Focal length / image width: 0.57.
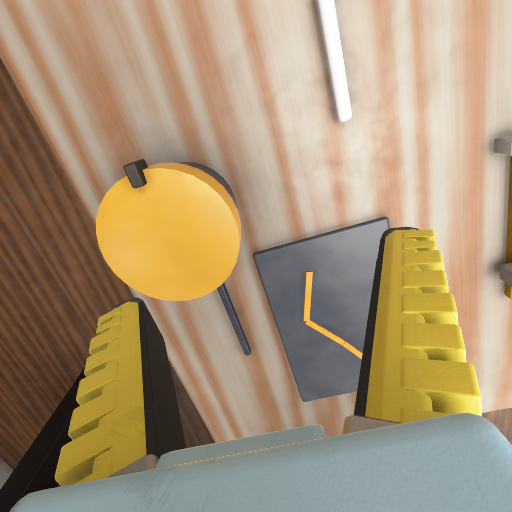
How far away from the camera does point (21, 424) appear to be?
1607mm

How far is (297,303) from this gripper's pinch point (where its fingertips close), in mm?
253

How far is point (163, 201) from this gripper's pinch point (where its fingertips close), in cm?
13.7

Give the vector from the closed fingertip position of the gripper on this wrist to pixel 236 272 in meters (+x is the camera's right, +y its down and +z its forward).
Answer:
(-0.027, 0.004, 0.235)

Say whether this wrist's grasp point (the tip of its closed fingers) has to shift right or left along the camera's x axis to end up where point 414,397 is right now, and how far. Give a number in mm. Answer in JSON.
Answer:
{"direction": "right", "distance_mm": 27}

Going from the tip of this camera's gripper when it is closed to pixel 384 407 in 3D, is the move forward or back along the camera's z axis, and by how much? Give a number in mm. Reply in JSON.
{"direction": "back", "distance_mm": 81}

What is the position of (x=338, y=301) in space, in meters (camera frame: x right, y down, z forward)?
(0.104, 0.057, 0.382)

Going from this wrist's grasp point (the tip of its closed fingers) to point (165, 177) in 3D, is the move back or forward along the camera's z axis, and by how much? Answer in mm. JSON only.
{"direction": "forward", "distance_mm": 92}

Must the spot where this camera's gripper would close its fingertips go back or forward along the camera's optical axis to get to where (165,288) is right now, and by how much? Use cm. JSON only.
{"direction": "forward", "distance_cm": 13.1}

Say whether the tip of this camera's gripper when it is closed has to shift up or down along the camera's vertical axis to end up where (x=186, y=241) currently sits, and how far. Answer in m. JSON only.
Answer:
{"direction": "up", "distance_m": 0.028}

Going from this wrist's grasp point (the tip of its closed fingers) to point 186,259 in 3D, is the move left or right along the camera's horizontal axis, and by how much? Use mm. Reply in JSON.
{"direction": "left", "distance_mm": 63}

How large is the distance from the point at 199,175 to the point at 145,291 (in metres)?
0.116

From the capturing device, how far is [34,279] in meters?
1.236

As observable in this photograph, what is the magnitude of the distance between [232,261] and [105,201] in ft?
0.369

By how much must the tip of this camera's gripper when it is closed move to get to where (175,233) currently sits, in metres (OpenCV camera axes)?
(-0.070, -0.035, 0.109)

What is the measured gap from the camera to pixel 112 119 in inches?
11.91

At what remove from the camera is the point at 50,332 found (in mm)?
1349

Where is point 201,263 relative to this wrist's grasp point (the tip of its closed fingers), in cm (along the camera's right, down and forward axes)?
(-5.0, -1.0, 12.1)

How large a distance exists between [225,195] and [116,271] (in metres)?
0.117

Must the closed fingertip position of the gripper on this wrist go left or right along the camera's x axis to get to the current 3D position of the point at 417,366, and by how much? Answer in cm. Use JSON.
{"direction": "right", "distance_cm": 3.0}
